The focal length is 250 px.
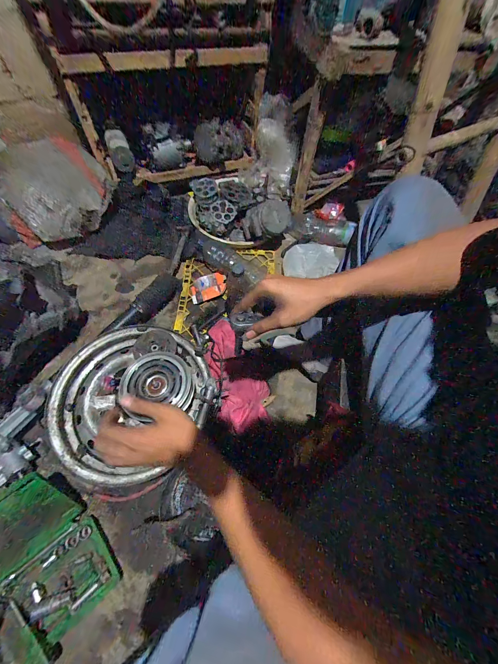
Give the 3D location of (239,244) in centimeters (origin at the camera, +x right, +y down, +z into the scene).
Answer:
(-3.7, -32.3, 95.7)

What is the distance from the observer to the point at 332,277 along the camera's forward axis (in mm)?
376

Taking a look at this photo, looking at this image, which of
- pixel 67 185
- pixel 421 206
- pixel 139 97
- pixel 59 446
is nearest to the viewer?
pixel 421 206

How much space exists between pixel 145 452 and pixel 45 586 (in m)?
0.492

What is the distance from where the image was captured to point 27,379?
0.638 meters

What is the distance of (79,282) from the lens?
911mm

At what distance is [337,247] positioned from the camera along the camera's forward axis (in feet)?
3.403

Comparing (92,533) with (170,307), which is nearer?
(92,533)

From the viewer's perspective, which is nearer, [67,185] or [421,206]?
[421,206]

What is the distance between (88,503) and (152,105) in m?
1.122

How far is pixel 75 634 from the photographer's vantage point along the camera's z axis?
18.78 inches

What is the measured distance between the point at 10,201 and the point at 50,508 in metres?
0.908

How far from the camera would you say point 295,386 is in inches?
29.72

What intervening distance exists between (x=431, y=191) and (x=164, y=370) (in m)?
0.516

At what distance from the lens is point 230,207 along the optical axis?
3.092 ft

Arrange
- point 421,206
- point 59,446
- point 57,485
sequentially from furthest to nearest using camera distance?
point 57,485
point 59,446
point 421,206

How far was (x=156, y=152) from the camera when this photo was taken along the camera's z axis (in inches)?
36.01

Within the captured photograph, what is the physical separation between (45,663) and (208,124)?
1.421 metres

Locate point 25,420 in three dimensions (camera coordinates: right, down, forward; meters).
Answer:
(-0.544, 0.217, 0.593)

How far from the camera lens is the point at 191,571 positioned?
537 mm

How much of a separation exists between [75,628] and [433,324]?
2.908ft

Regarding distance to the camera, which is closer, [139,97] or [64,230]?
[139,97]

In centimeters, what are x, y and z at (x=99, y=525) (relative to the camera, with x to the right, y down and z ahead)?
(-34.4, 44.6, 55.2)
